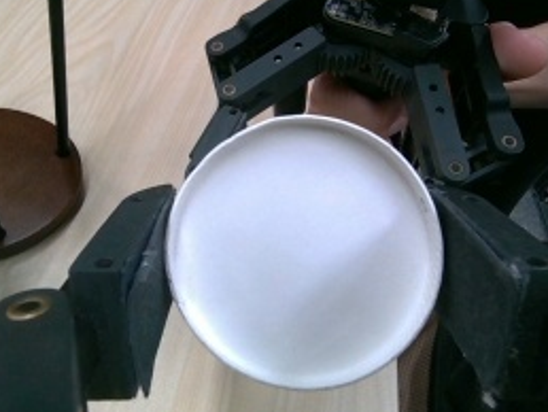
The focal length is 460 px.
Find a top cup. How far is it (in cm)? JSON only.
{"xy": [306, 238], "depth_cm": 8.7}
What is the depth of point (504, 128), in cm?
16.5
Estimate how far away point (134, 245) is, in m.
0.076
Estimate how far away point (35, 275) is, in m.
0.230
